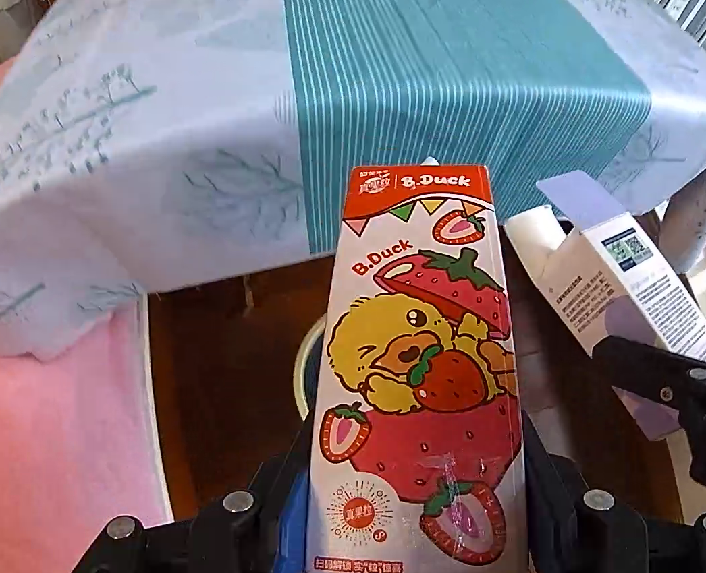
Input: Please give distance of the spot at pixel x=190, y=182 from the tabletop at x=331, y=61. I need it in inches.
Output: roughly 4.0 inches
Input: What's the distance from my viewpoint to the strawberry carton at x=422, y=371, in inches?
Output: I'd say 4.0 inches.
Input: Is the wooden floor at x=223, y=385 less than 50 inches away from where the picture was taken? Yes or no?
Output: yes
Input: Report the depth value at the tabletop at x=331, y=61. I need it in inches.
Output: The camera is 8.3 inches from the tabletop at x=331, y=61.
Input: How far is the spot at pixel x=374, y=140 from me, looking through this camera, in inches?
Output: I'd estimate 8.2 inches.
Input: Do you think the spot at pixel x=594, y=126 or the spot at pixel x=682, y=179 is closer to the camera?
Output: Closer: the spot at pixel x=594, y=126
Input: For this image, is the camera closer to the spot at pixel x=378, y=485 or not, when compared with the spot at pixel x=190, y=182? Yes or no?
Output: yes
